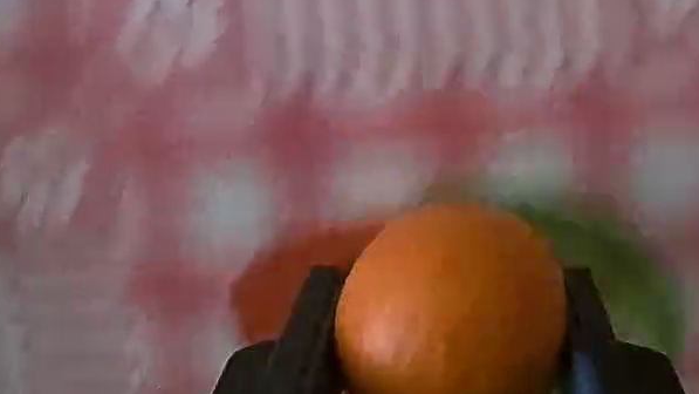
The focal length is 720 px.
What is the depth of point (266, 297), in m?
0.13
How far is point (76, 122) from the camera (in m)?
0.12
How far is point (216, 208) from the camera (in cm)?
12.7
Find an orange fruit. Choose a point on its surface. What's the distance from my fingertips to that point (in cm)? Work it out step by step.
Where the fingertips would meet: at (448, 290), depth ≈ 13.1 cm
Orange fruit: at (451, 308), depth ≈ 9.0 cm
Forward = object depth - fingertip depth = 9.0 - 13.1 = -4.1 cm
Right of the fingertips ≈ 0.0 cm
Down from the fingertips ≈ -0.8 cm
Distance = sqrt(forward^2 + right^2 + down^2) = sqrt((-4.1)^2 + 0.0^2 + (-0.8)^2) = 4.2 cm
